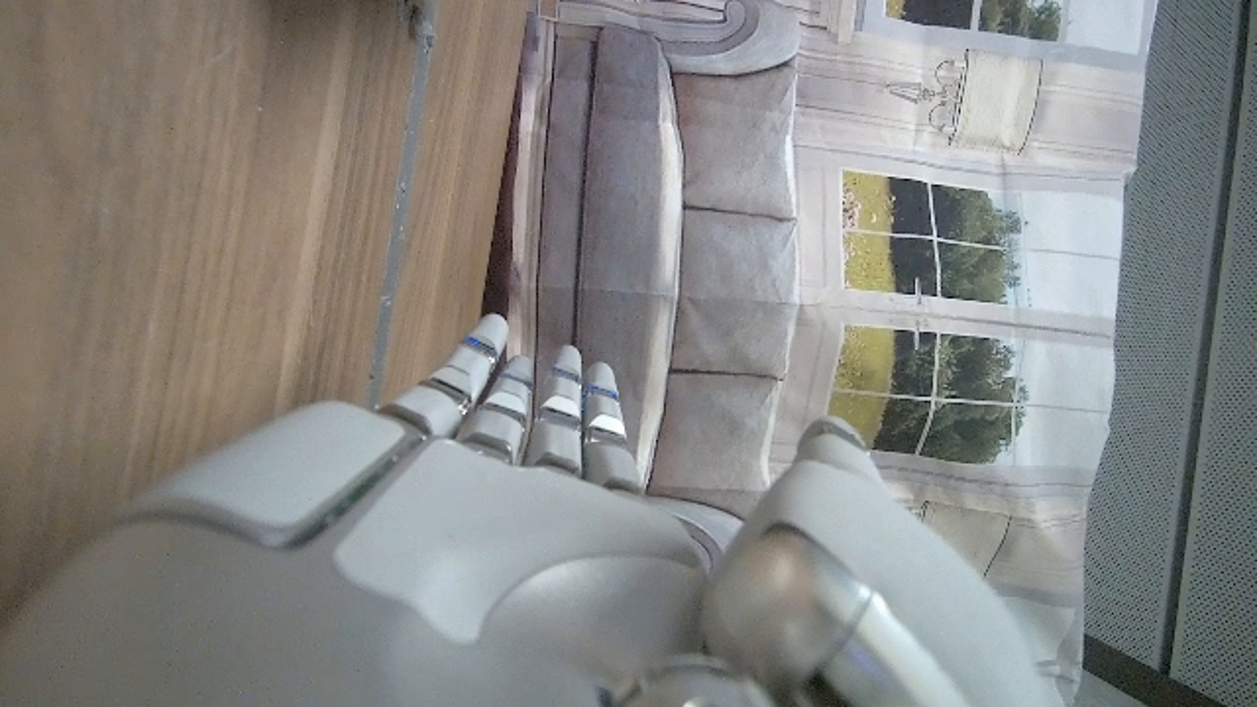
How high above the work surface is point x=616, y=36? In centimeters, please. 11
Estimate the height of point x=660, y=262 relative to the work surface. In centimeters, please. 20
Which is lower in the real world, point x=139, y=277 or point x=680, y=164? point x=139, y=277
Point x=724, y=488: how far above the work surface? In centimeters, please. 34
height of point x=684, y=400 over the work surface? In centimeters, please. 27
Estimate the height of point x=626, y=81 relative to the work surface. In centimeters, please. 13
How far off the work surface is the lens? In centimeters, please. 12
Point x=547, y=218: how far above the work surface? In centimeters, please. 6
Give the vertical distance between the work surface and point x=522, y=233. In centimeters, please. 3
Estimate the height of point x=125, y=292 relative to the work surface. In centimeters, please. 0
